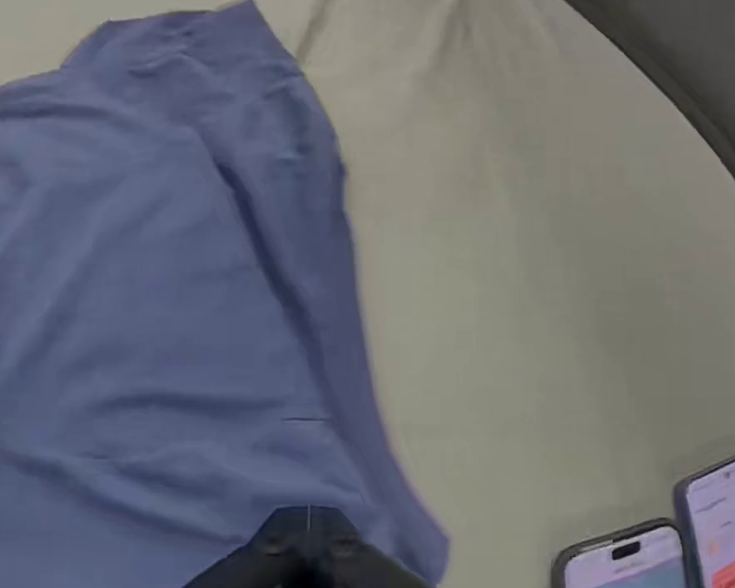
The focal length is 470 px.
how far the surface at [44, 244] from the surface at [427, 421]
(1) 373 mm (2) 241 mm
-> 2
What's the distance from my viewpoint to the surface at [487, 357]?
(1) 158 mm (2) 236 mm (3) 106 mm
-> 2
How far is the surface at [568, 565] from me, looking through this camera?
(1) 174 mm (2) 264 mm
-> 1
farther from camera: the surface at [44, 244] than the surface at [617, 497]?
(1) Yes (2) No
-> 1
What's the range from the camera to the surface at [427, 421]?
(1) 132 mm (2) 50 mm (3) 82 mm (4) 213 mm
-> 4
